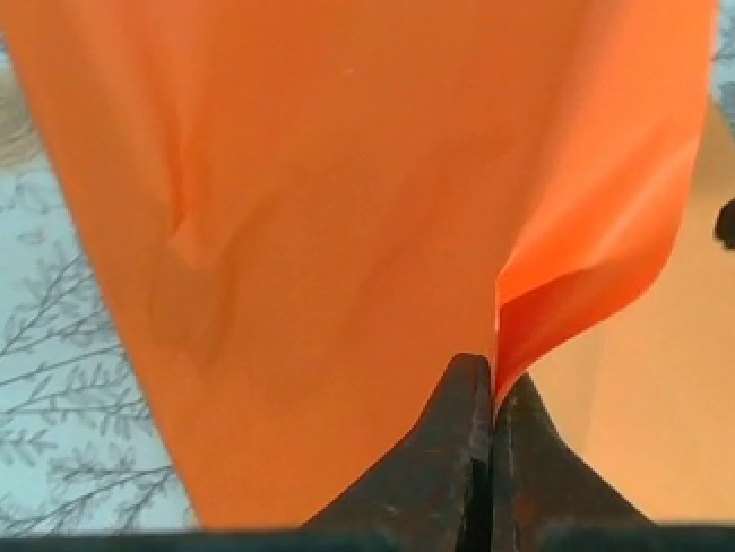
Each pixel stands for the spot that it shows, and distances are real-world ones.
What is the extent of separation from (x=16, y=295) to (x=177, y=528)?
9.5 cm

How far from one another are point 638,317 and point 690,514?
82 millimetres

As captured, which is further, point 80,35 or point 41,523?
point 80,35

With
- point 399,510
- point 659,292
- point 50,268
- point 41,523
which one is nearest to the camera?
point 399,510

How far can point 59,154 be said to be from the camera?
329mm

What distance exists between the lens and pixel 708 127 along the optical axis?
397 mm

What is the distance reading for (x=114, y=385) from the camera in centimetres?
31.2

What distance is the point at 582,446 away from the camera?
33.9cm

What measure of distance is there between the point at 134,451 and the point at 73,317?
5.0 cm

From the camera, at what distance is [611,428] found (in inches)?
13.57

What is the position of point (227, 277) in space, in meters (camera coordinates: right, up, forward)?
(-0.047, 0.000, 0.316)

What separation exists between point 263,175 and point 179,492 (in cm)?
11.2

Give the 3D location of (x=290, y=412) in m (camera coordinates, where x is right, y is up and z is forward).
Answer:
(-0.025, -0.046, 0.304)

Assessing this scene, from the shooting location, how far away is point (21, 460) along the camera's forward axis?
0.300m

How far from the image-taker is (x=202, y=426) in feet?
1.014

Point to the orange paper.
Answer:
(335, 64)

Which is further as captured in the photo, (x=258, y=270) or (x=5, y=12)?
(x=5, y=12)

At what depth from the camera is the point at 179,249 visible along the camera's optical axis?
0.317 metres
